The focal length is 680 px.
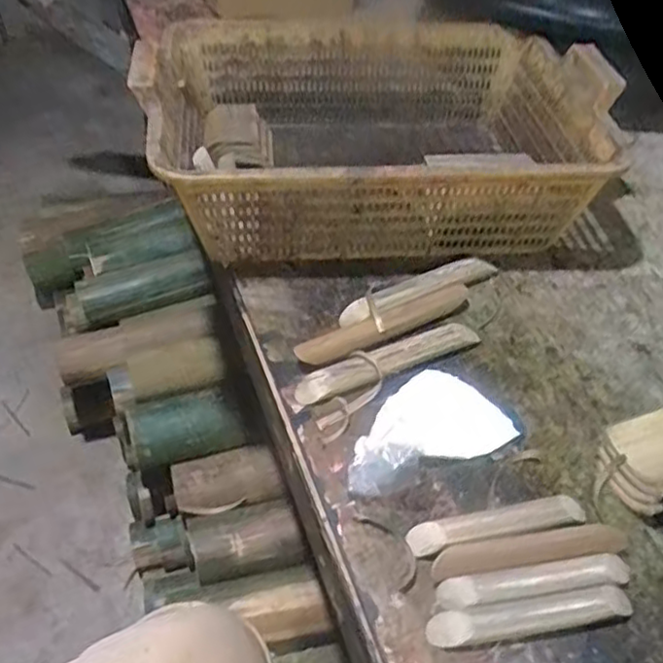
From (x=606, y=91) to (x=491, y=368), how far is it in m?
0.277

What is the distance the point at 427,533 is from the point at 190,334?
1.896ft

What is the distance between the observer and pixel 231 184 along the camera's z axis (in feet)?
1.689

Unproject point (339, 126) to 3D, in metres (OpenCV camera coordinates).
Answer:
(0.009, -0.236, 0.787)

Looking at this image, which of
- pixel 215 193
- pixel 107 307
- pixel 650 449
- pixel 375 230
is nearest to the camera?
pixel 650 449

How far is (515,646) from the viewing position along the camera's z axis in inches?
15.03

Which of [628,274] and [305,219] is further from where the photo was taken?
[628,274]

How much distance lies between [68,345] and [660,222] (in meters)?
0.853

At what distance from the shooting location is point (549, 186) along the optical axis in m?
0.549

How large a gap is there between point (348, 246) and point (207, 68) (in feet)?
0.880

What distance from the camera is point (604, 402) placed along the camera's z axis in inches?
20.37

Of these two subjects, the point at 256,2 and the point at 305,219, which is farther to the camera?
the point at 256,2

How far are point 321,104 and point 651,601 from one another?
58.6 cm

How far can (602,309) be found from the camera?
0.588 metres

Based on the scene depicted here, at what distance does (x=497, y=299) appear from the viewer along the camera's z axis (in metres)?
0.577

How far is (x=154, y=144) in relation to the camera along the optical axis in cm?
53.7

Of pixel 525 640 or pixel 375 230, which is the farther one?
pixel 375 230

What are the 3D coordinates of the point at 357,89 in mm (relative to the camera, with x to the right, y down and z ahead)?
(28, -267, 754)

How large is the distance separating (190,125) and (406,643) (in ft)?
1.578

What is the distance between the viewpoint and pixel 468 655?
0.377 meters

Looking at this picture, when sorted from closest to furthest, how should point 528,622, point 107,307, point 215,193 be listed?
point 528,622 < point 215,193 < point 107,307

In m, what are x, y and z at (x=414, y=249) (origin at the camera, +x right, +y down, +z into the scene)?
(0.074, -0.073, 0.608)

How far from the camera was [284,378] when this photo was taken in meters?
0.508
